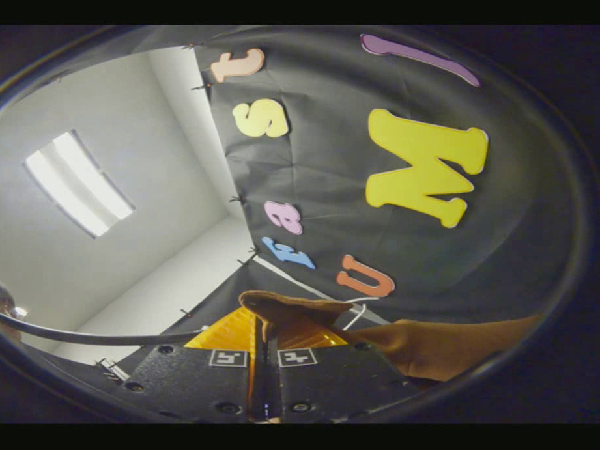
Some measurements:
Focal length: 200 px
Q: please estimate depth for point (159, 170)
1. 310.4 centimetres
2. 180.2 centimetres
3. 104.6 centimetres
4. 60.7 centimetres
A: 3.
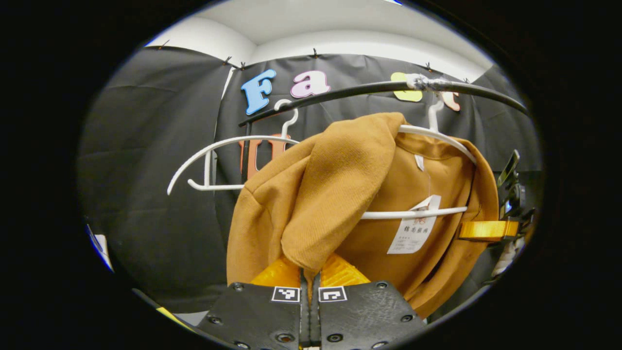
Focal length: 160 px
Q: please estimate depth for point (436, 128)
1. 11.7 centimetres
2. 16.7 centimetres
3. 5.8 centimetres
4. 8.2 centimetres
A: 1.
